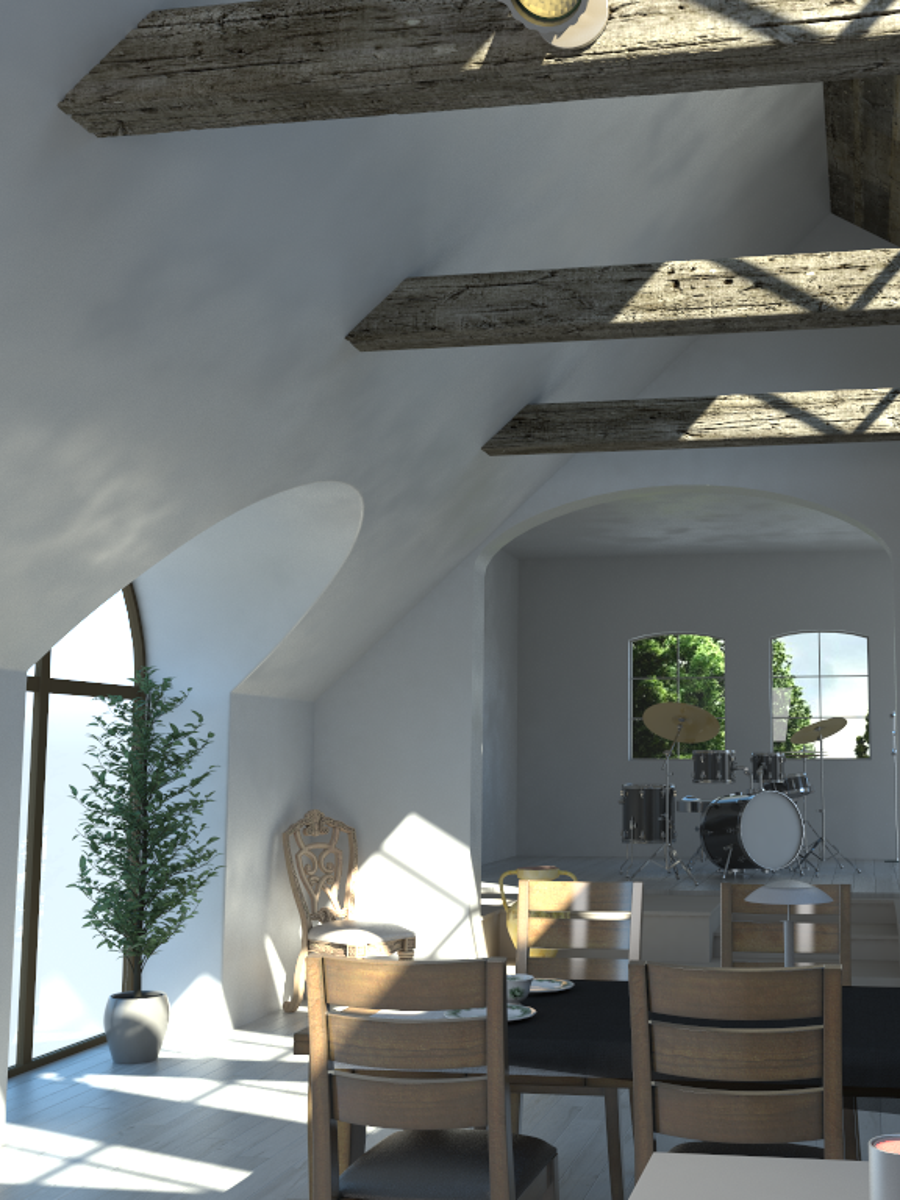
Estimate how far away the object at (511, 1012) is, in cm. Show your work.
Edge pixels: (440, 1012), (536, 1012)
Real size ≈ 26.3 cm
Apparent size = 536 − 440 = 96 px
Focal length ≈ 1390 px
Depth = focal length × real size ÷ apparent size = 1390 × 26.3 ÷ 96 = 380.8 cm
